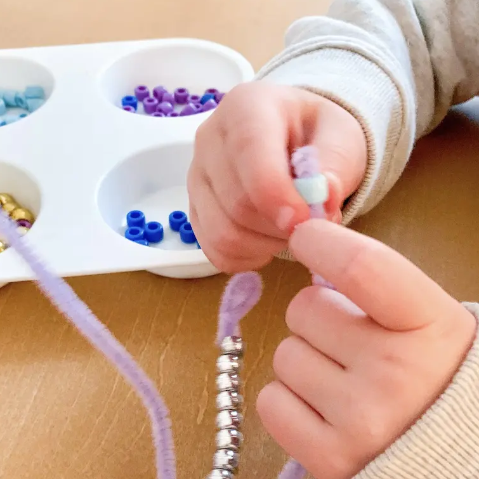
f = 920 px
Depth reading at the string of silver beads at <227, 422> in centimetres? Return JSON.
=> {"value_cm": 29.8}
Work out how far the pile of purple beads in tray at <170, 102> is from the camera's viewpoint. [centimetres] Return JSON.
=> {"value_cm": 48.8}
